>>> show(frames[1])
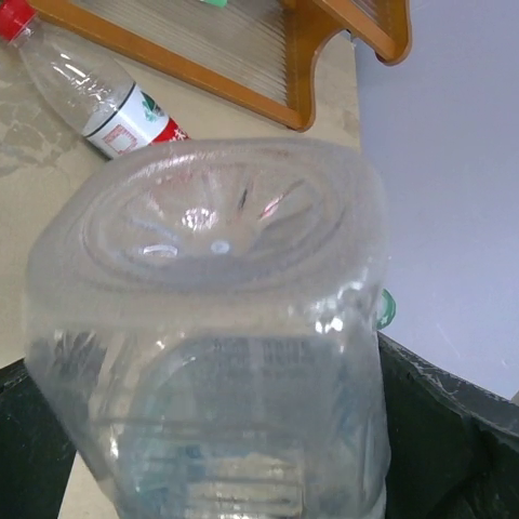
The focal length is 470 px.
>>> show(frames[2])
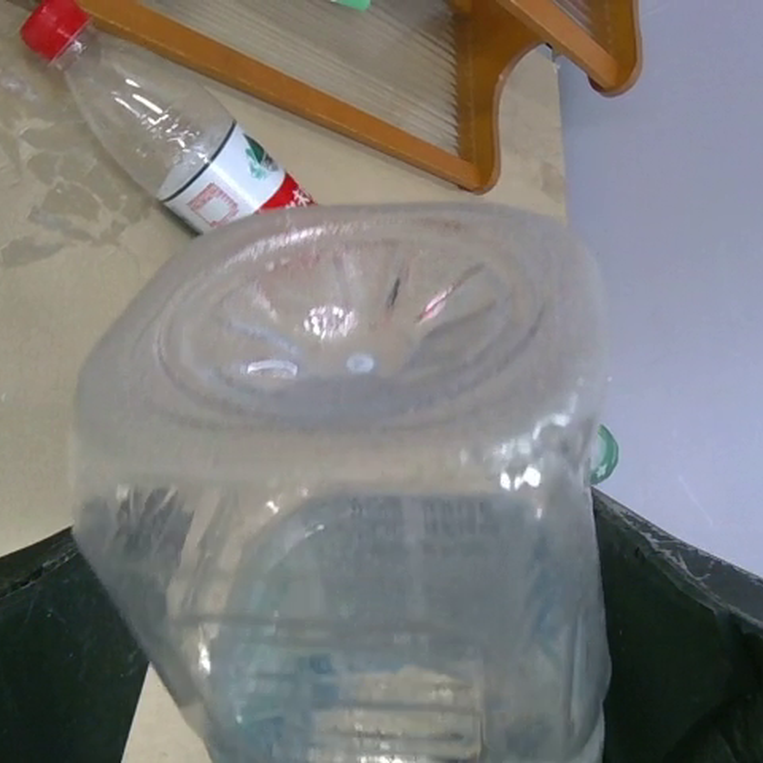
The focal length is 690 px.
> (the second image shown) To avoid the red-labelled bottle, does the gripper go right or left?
Right.
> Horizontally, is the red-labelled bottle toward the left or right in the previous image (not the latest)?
Left.
